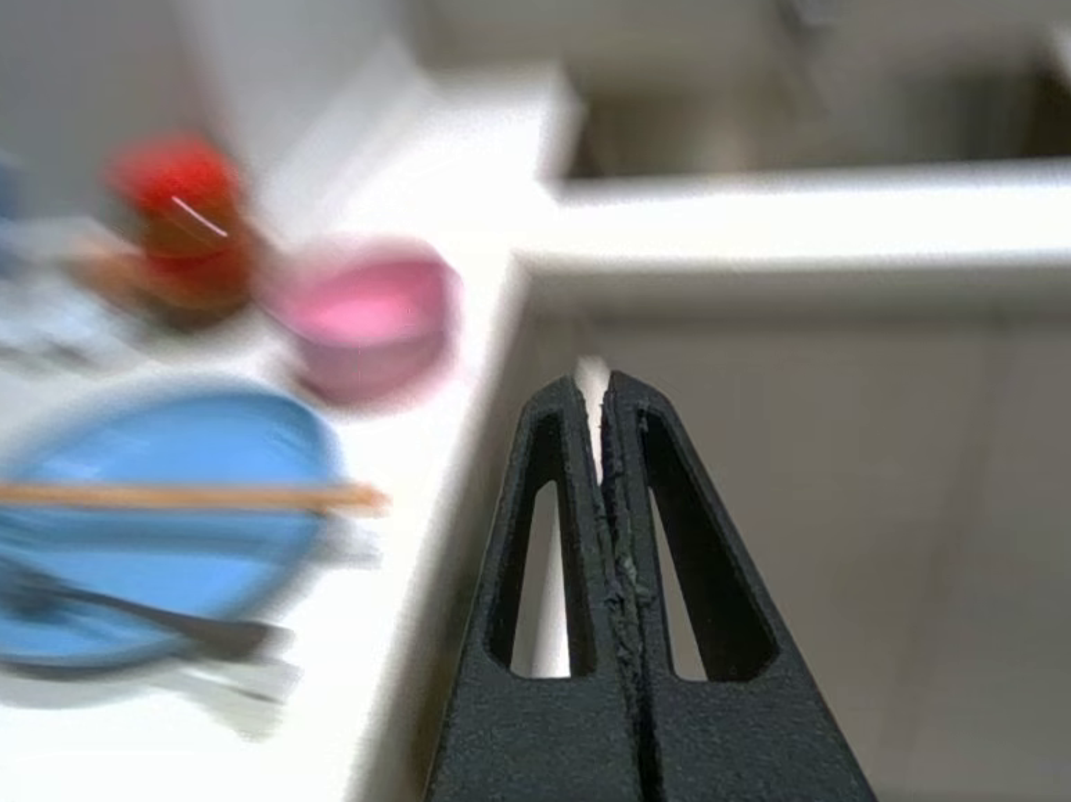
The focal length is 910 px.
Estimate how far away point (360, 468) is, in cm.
51.5
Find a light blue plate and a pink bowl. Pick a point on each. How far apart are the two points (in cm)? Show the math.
Light blue plate: pixel (200, 564), depth ≈ 45.7 cm
Pink bowl: pixel (353, 287), depth ≈ 62.4 cm
Difference across the image ≈ 17.6 cm
Depth difference = 62.4 − 45.7 = 16.7 cm
Distance = √(difference across the image² + depth difference²) = √(17.6² + 16.7²) = 24.3 cm
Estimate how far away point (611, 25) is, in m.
1.208
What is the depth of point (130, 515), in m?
0.501
